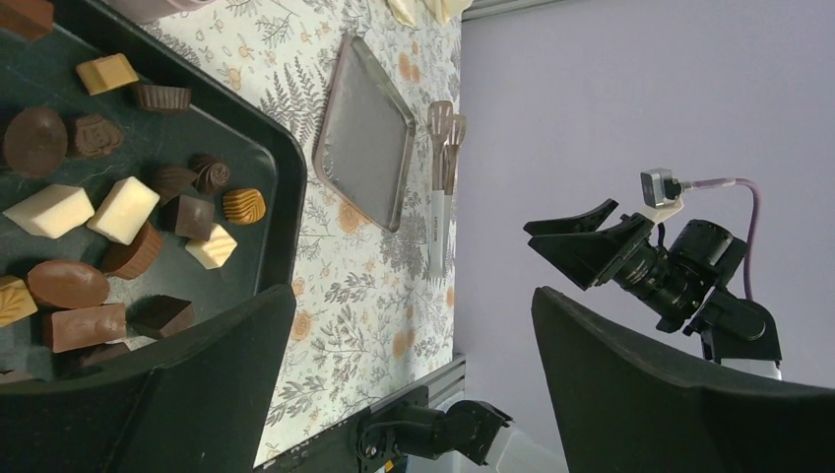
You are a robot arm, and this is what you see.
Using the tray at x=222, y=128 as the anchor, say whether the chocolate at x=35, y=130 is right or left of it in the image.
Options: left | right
left
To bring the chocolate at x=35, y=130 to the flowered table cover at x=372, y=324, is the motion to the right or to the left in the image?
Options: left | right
right
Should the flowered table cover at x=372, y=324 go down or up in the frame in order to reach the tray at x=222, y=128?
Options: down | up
up
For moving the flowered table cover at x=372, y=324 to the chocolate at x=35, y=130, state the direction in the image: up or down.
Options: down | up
up
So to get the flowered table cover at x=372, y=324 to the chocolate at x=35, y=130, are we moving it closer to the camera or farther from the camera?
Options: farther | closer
closer
